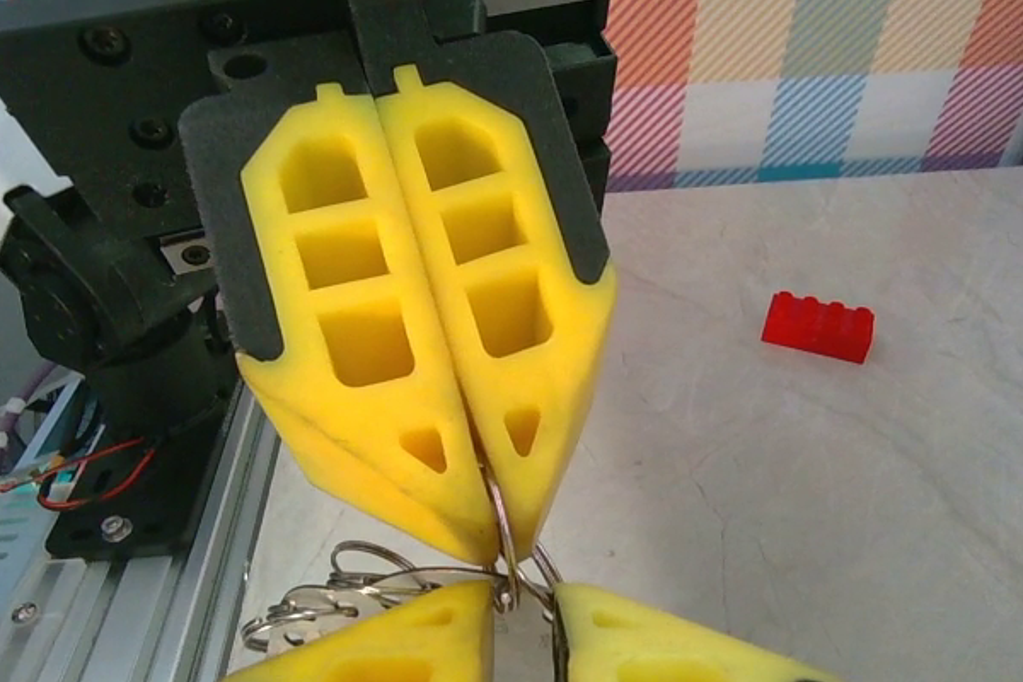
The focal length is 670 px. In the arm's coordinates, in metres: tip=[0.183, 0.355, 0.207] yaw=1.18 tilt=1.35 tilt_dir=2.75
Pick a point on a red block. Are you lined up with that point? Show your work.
Red block: pixel (838, 331)
Spot straight below the gripper: (524, 616)
Gap right in the image ≈ 0.200 m
Gap up in the image ≈ 0.290 m
Image right, in the arm's axes = (cos(yaw), sin(yaw)) = (cos(1.18), sin(1.18)) = (0.381, 0.925)
Image up, in the arm's axes = (-sin(yaw), cos(yaw)) = (-0.925, 0.381)
Move = gap right * image right + gap up * image up = 0.200 * (0.381, 0.925) + 0.290 * (-0.925, 0.381) = (-0.192, 0.295) m
Goal = tip + move = (0.183, 0.355) + (-0.192, 0.295) = (-0.009, 0.650) m
Length of the move = sqrt((-0.192)^2 + 0.295^2) = 0.352 m
Lined up (within 0.02 m)? 0.352 >= 0.02, so no
